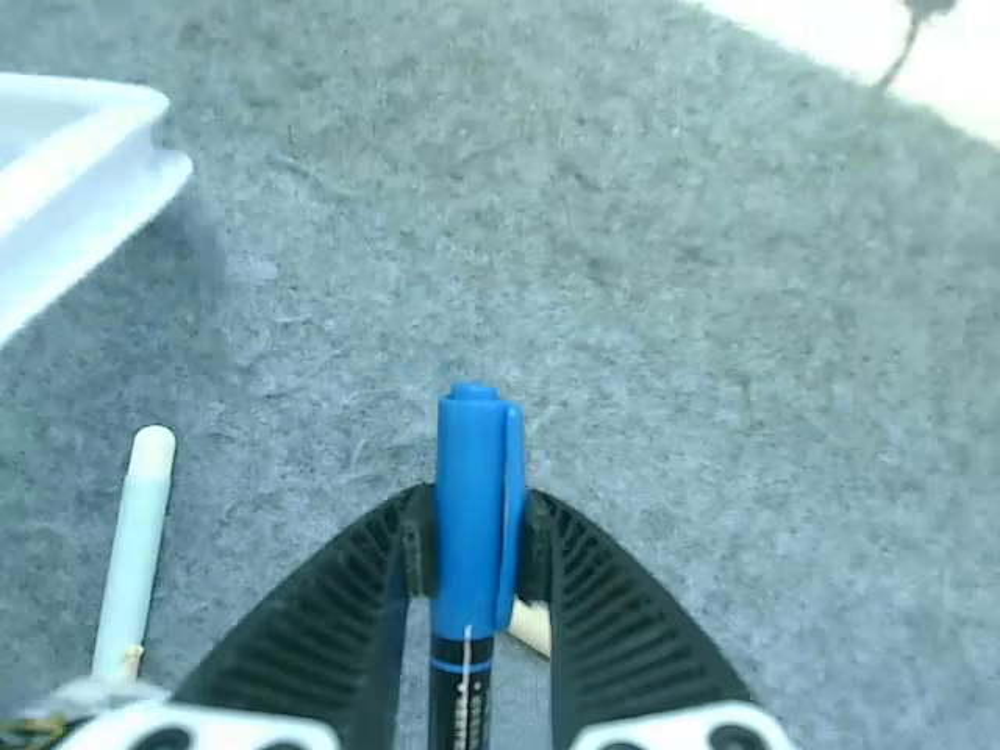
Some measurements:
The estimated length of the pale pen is 0.08 meters.
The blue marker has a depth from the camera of 0.12 meters.
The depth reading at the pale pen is 0.21 meters.
